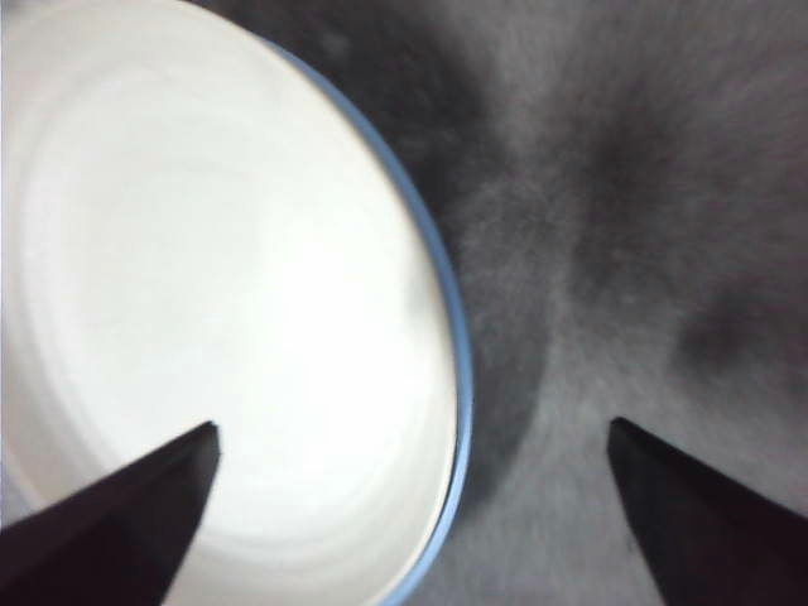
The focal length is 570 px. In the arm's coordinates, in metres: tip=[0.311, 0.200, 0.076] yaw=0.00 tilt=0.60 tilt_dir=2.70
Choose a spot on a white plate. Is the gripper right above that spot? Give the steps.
White plate: pixel (216, 291)
Going straight down, the gripper lands at: (501, 387)
Gap right in the picture ≈ -0.096 m
Gap up in the picture ≈ 0.023 m
Picture right, in the arm's axes = (cos(yaw), sin(yaw)) = (cos(0.00), sin(0.00)) = (1.000, 0.000)
Picture up, in the arm's axes = (-sin(yaw), cos(yaw)) = (0.000, 1.000)
Move = gap right × picture right + gap up × picture up = -0.096 × (1.000, 0.000) + 0.023 × (0.000, 1.000) = (-0.096, 0.023) m
New position = tip + move = (0.311, 0.200) + (-0.096, 0.023) = (0.215, 0.223) m
Distance to move = √((-0.096)² + 0.023²) = 0.099 m
Lined up (within 0.02 m)? 0.099 ≥ 0.02, so no
